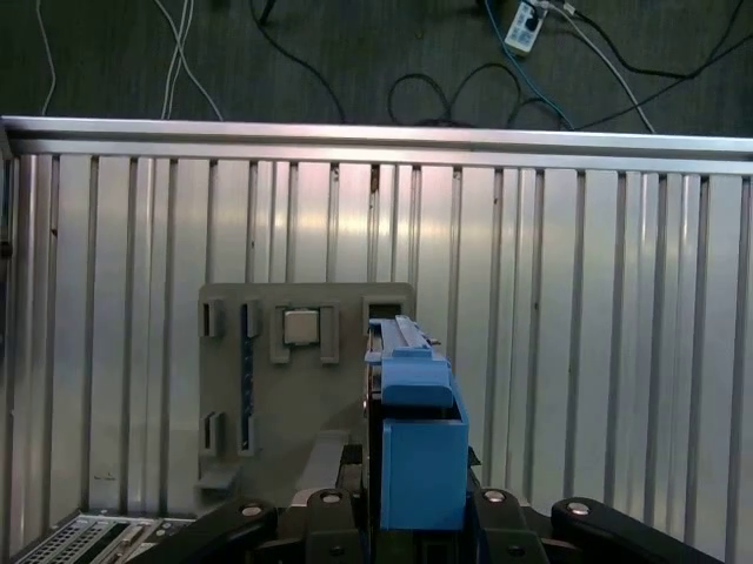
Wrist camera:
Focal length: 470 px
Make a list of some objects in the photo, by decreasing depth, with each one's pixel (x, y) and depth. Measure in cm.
- black cable: [446, 119]; 129.9 cm
- white power strip: [520, 40]; 127.4 cm
- gray metal electronic device: [281, 366]; 44.9 cm
- silver metal square block: [301, 327]; 43.9 cm
- gray metal electronic device: [94, 538]; 40.9 cm

